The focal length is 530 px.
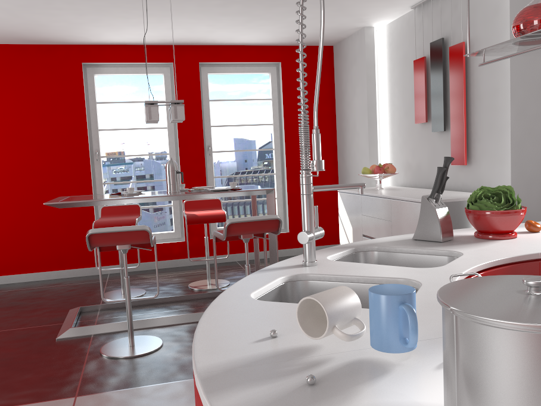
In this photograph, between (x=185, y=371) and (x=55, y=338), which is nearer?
(x=185, y=371)

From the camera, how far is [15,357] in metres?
3.54

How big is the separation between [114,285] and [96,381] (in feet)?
8.36

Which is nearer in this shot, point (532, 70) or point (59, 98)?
point (532, 70)

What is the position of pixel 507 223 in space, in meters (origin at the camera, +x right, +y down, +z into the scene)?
(0.90, 0.08, 1.99)

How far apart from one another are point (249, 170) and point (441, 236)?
4.70 metres

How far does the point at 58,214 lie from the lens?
598 centimetres

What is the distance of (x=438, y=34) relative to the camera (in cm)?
473

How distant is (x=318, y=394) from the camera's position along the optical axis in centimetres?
79

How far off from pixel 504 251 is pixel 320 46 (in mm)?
945

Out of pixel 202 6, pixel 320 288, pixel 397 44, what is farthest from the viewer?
pixel 397 44

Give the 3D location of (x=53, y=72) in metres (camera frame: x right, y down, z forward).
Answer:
(-2.39, -1.44, 5.87)

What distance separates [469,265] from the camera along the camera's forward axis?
1611mm

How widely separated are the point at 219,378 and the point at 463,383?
18.2 inches

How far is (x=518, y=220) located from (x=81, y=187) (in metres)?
5.08

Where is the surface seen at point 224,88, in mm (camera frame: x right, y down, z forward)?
(-555, -1393, 6461)

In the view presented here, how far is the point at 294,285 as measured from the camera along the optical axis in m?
1.61

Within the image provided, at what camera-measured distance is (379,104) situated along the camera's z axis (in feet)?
19.5

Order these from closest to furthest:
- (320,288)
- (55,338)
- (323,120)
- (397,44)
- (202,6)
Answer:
1. (320,288)
2. (55,338)
3. (202,6)
4. (397,44)
5. (323,120)

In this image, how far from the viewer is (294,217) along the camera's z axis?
666cm

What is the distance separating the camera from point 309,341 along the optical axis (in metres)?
1.02

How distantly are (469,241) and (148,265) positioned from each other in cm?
480

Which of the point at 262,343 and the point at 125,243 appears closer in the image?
the point at 262,343
